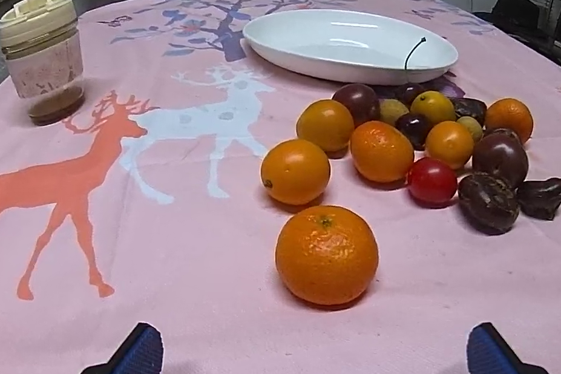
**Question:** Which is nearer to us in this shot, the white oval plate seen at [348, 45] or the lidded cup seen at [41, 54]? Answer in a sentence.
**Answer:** Of the white oval plate seen at [348, 45] and the lidded cup seen at [41, 54], nearest the camera position is the lidded cup.

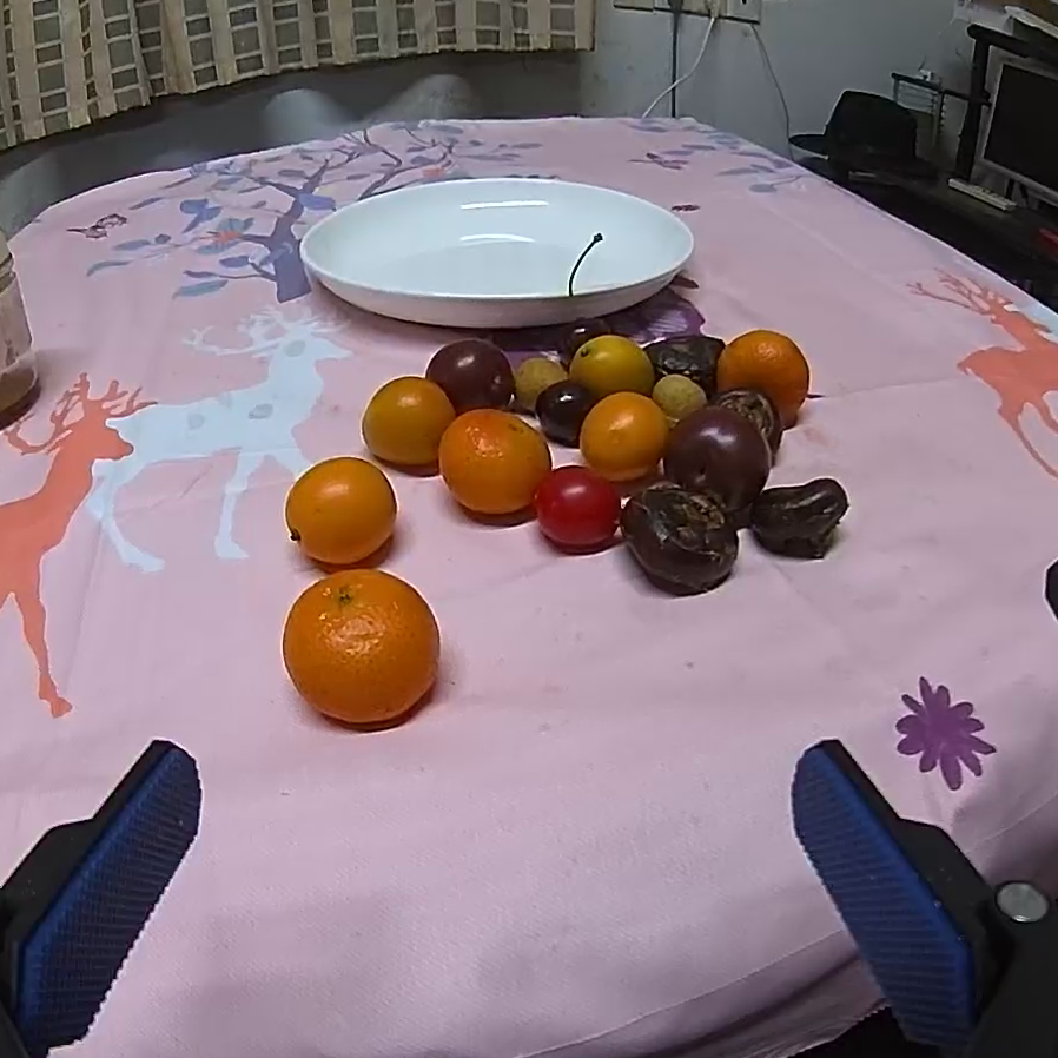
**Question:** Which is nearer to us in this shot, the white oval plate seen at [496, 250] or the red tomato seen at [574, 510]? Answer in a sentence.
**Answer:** Of the white oval plate seen at [496, 250] and the red tomato seen at [574, 510], nearest the camera position is the red tomato.

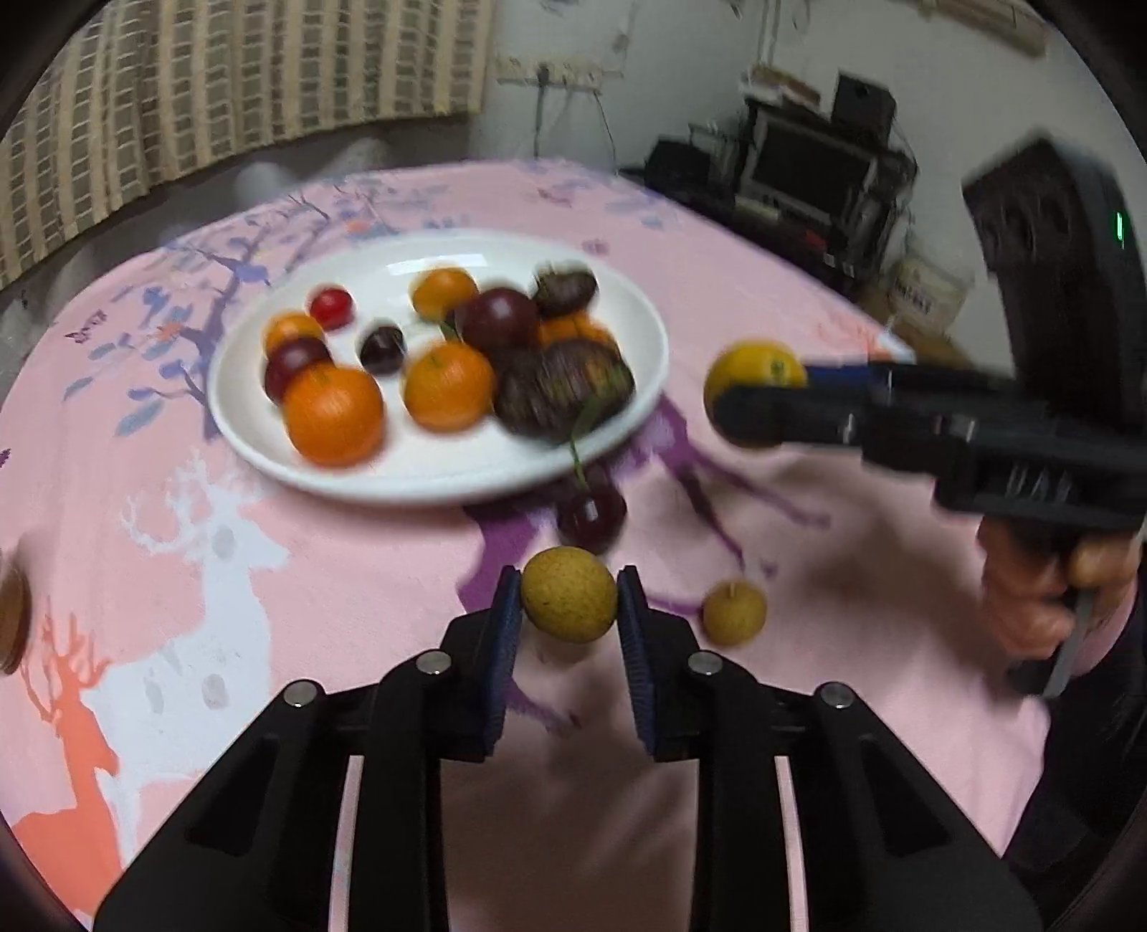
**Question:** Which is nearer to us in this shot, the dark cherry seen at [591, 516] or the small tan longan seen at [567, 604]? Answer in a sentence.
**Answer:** Of the dark cherry seen at [591, 516] and the small tan longan seen at [567, 604], nearest the camera position is the small tan longan.

